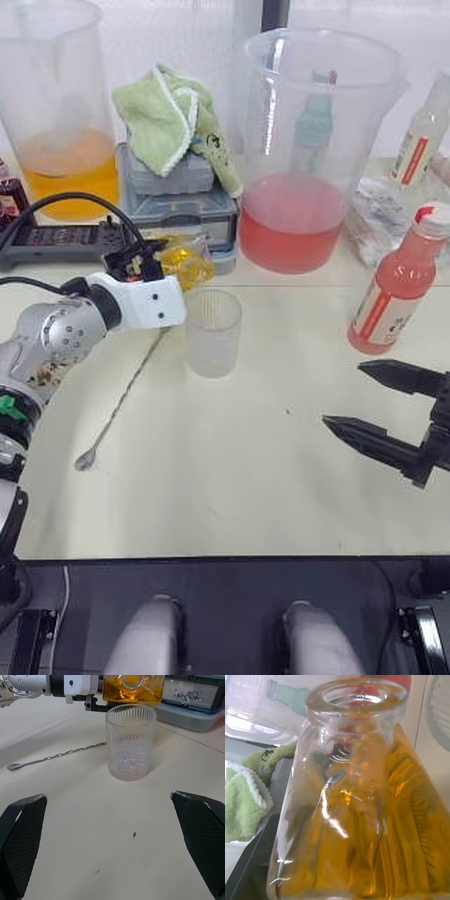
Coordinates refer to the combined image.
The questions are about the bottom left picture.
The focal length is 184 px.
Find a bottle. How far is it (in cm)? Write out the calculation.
Pixel: (133, 688)
Edge pixels: (102, 690), (162, 690)
Size in pixels = 162 - 102 = 60 px
True size ~ 8.5 cm
Depth = focal length * true size / size in pixels = 184 * 8.5 / 60 = 26.1 cm
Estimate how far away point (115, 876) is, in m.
0.187
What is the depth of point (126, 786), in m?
0.278
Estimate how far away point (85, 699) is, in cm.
28.0
